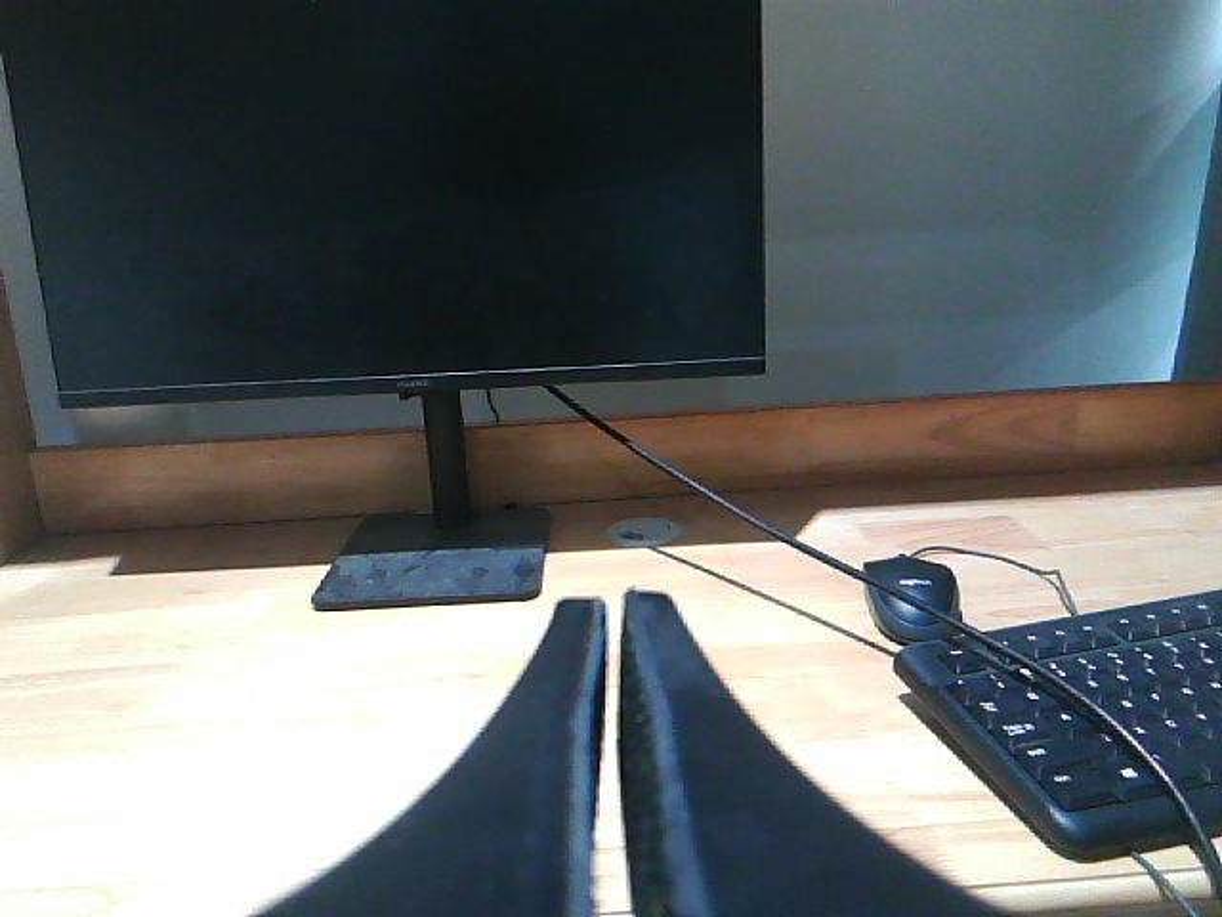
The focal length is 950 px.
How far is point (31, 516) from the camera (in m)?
0.856
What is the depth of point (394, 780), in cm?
50.9
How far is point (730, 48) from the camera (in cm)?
66.4
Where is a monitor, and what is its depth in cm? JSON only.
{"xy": [380, 193], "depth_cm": 67.6}
